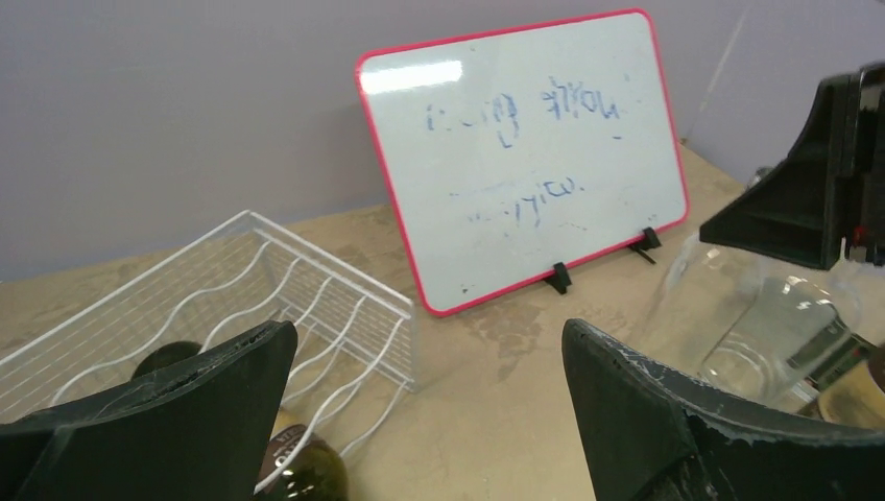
**Robot, how far forward along the gripper's pointing direction is the bottle near (x=311, y=480) from your fingertips?**
0.019m.

**For the next grasp on the bottle near (x=311, y=480), shift left or shift right?**
Left.

